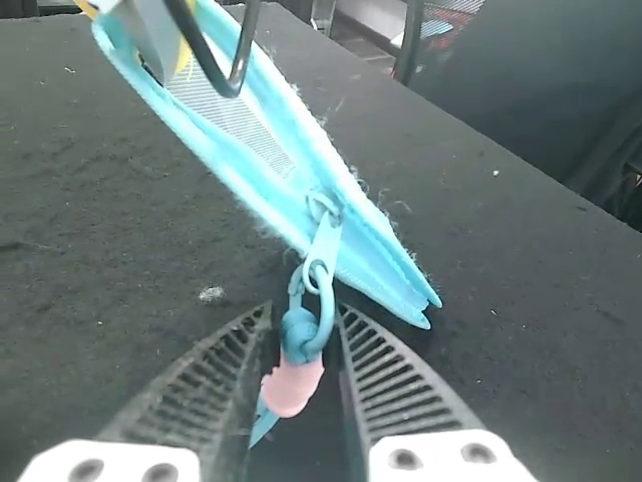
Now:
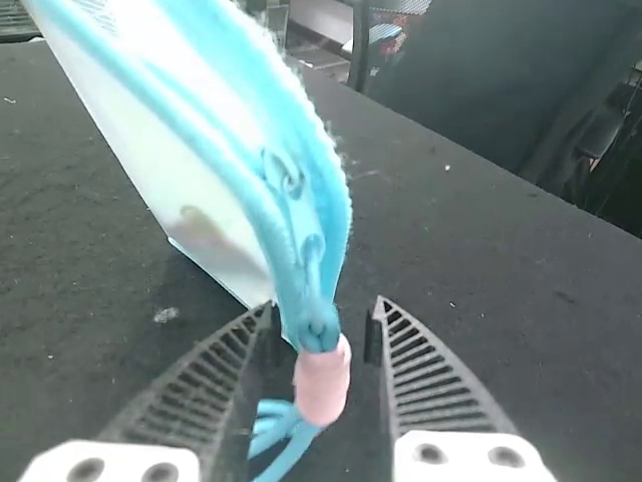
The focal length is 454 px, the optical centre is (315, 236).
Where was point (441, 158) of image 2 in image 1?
[490, 162]
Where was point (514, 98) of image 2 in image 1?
[566, 108]
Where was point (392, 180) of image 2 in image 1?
[439, 180]
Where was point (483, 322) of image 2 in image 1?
[524, 333]
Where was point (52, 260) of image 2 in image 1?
[104, 229]
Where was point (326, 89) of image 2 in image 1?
[373, 83]
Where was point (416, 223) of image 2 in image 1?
[461, 226]
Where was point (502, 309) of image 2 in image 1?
[544, 322]
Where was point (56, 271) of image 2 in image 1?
[108, 240]
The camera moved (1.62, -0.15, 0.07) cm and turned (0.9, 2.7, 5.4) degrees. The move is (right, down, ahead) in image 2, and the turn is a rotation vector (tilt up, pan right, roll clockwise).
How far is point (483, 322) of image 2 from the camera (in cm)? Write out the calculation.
Same point in image 1: (524, 333)
Lens distortion: small
Corrected for the turn = (524, 333) rotated by (-0.9, -2.7, -5.4) degrees = (508, 320)
Parallax in x = 508 - 483 = 25 px
Pixels from centre = 508 - 315 = 193 px
Depth = (focal length × move right - pixels from centre × move ahead) / parallax = (454 × 1.62 - 193 × 0.07) / 25 = (735.48 - 13.51) / 25 = 721.97 / 25 = 28.9 cm
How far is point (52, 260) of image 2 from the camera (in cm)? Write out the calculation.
Same point in image 1: (104, 229)
Lens distortion: small
Corrected for the turn = (104, 229) rotated by (-0.9, -2.7, -5.4) degrees = (78, 257)
Parallax in x = 78 - 52 = 26 px
Pixels from centre = 78 - 315 = -237 px
Depth = (focal length × move right - pixels from centre × move ahead) / parallax = (454 × 1.62 - (-237) × 0.07) / 26 = (735.48 - (-16.59)) / 26 = 752.07 / 26 = 28.9 cm
